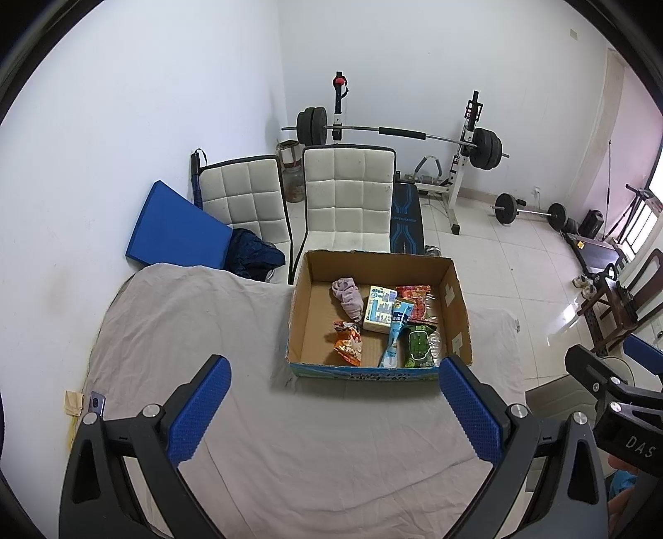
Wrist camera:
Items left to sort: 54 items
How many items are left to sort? There are 54 items left to sort.
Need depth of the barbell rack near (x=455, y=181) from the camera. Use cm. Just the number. 178.8
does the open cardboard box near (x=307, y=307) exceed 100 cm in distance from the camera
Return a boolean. False
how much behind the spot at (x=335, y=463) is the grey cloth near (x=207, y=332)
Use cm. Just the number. 16.5
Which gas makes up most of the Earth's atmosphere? Nitrogen makes up most of the Earth's atmosphere.
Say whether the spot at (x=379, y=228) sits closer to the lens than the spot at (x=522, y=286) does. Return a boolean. True
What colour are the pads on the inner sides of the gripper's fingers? The pads on the gripper's fingers are blue.
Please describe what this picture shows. A gripper faces an open cardboard box of packaged items on a cloth-covered surface, with pale cushioned chairs and barbells in the white-walled room behind it.
